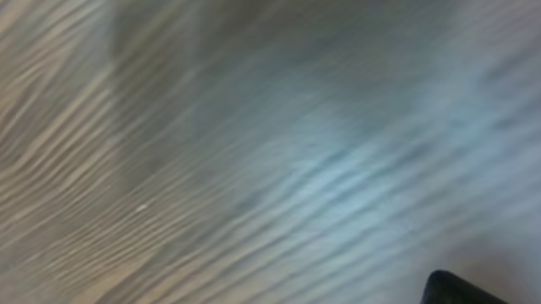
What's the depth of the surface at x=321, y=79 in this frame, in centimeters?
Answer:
16.7
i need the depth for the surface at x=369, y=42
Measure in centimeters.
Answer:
16.0
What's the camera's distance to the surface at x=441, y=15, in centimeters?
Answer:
15.6
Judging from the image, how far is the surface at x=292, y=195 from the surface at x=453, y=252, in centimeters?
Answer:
7.2
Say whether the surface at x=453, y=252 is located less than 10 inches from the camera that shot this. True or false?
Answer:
true
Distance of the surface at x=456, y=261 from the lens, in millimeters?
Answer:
211
